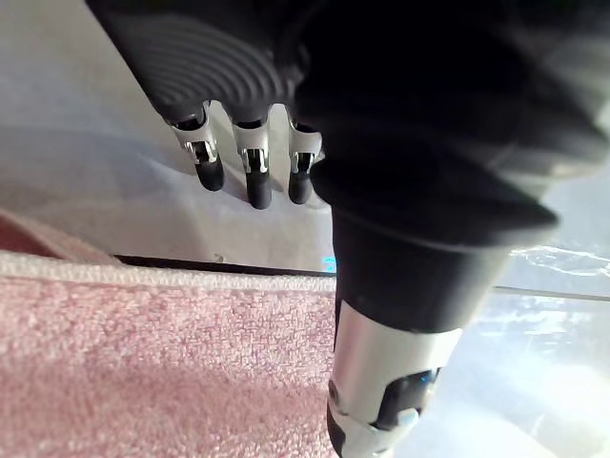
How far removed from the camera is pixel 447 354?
65 mm

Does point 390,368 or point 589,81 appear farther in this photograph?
point 390,368

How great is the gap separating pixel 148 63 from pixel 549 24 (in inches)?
3.12

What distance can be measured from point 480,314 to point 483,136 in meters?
0.256

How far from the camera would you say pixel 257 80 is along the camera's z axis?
0.227 ft

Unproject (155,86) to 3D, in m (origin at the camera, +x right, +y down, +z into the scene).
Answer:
(-0.043, -0.042, 0.079)

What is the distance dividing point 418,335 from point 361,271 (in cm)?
1.8

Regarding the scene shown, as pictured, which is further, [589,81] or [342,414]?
[342,414]

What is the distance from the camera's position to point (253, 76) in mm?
69

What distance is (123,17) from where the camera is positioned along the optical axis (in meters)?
0.054

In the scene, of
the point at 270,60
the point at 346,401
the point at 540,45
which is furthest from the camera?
the point at 346,401

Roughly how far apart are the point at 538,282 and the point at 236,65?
1.086ft

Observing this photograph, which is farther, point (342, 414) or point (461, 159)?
point (342, 414)

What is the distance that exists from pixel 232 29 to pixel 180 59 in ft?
0.063

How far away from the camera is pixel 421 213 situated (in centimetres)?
4.9

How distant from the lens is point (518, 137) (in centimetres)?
4.3

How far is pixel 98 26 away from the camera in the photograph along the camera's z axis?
0.118 metres

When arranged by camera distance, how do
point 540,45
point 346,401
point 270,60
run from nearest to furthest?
1. point 540,45
2. point 270,60
3. point 346,401

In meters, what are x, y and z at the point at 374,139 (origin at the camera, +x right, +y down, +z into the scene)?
(0.011, -0.017, 0.050)

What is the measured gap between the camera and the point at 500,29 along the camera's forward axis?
3.7 centimetres

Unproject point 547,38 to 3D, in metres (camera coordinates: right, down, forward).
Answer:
(0.030, -0.025, 0.036)

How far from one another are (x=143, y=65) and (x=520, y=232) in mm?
90

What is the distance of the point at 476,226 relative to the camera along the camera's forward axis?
0.156ft
